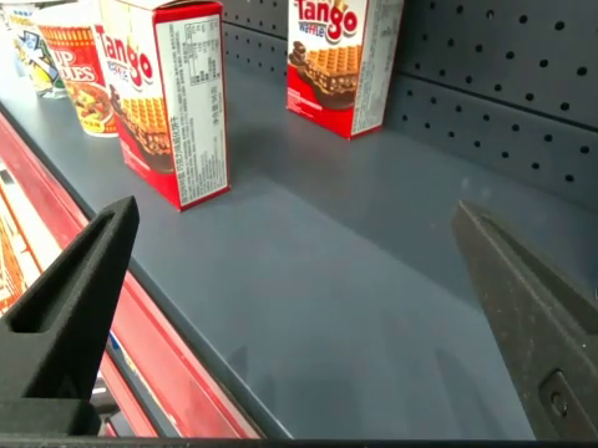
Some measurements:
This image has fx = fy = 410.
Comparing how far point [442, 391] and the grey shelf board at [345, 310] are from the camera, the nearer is point [442, 391].
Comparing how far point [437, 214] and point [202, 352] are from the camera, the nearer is point [202, 352].
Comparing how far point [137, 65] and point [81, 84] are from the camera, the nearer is point [137, 65].
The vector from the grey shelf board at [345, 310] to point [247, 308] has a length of 2.1 inches.
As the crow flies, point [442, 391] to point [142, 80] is 9.0 inches.
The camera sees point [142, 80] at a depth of 9.1 inches.
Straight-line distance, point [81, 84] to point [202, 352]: 9.9 inches.
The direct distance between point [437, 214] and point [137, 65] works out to 8.5 inches.
